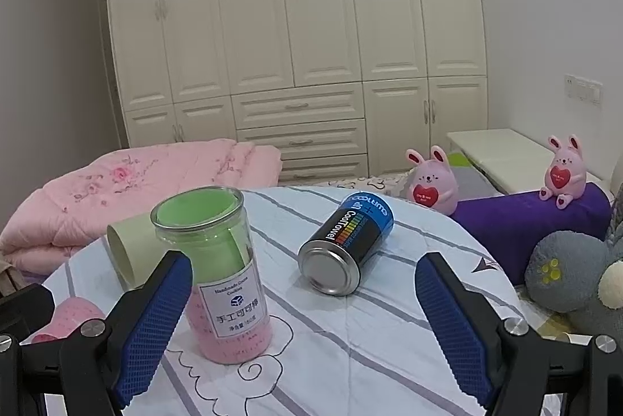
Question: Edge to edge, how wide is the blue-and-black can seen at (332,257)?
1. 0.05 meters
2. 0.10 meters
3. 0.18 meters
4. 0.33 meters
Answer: 1

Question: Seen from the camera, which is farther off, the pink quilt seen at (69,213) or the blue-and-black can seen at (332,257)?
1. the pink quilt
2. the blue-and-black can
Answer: 1

